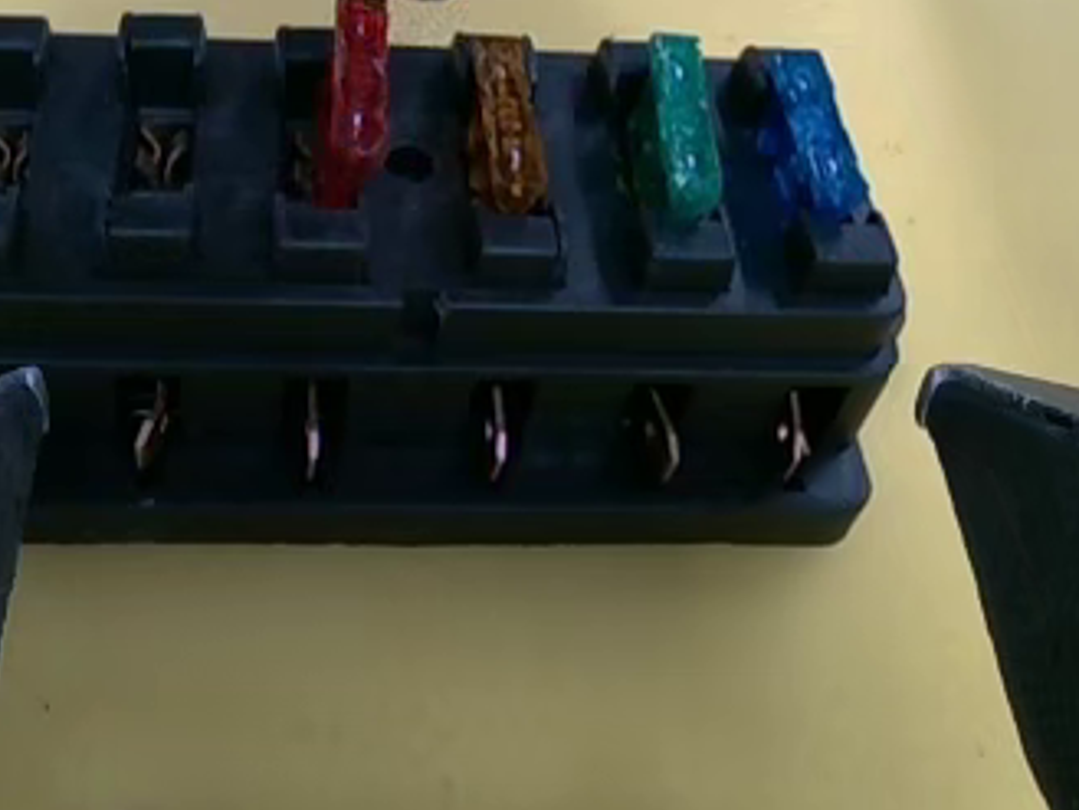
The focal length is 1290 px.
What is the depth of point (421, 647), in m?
0.12
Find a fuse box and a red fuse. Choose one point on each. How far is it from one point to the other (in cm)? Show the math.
Fuse box: pixel (595, 309), depth ≈ 11.6 cm
Red fuse: pixel (352, 96), depth ≈ 11.7 cm
Gap in the image plane ≈ 2.9 cm
Depth gap = 11.7 − 11.6 = 0.1 cm
Straight-line distance = √(gap in the image plane² + depth gap²) = √(2.9² + 0.1²) = 2.9 cm
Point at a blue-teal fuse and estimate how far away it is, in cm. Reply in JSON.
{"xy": [805, 139], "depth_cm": 12.4}
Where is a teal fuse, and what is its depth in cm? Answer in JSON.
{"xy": [673, 122], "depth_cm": 12.0}
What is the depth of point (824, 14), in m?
0.19
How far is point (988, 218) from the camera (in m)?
0.17
